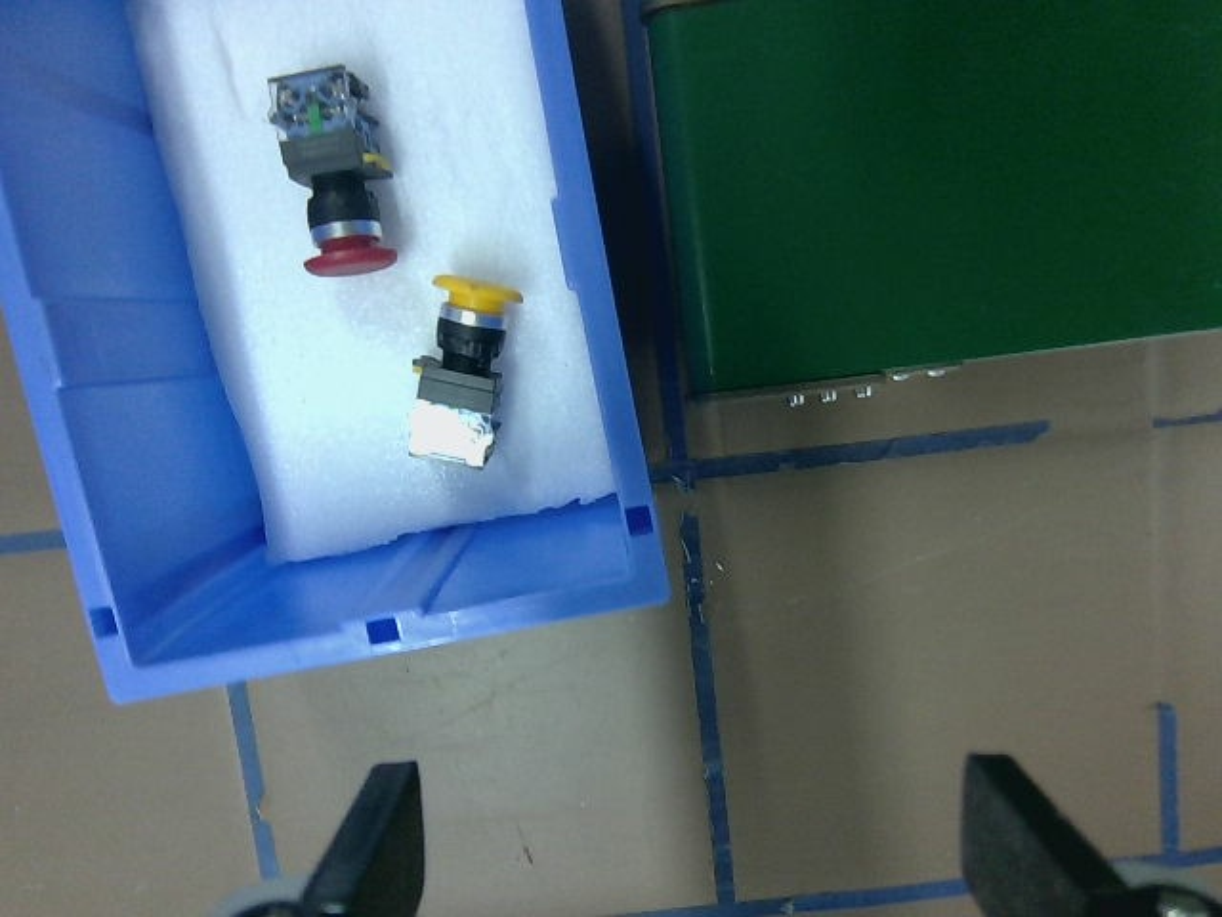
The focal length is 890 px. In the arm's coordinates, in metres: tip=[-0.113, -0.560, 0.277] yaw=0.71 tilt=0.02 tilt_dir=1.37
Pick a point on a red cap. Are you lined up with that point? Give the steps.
Red cap: at (346, 256)
Spot straight below the gripper: (648, 585)
Gap right in the image ~ -0.118 m
Gap up in the image ~ 0.122 m
Image right, in the arm's axes = (cos(yaw), sin(yaw)) = (cos(0.71), sin(0.71)) = (0.758, 0.652)
Image up, in the arm's axes = (-sin(yaw), cos(yaw)) = (-0.652, 0.758)
Move = gap right * image right + gap up * image up = -0.118 * (0.758, 0.652) + 0.122 * (-0.652, 0.758) = (-0.169, 0.016) m
Target = tip + move = (-0.113, -0.560) + (-0.169, 0.016) = (-0.282, -0.544) m
Distance to move = sqrt((-0.169)**2 + 0.016**2) = 0.170 m
Lined up (within 0.02 m)? 0.170 >= 0.02, so no
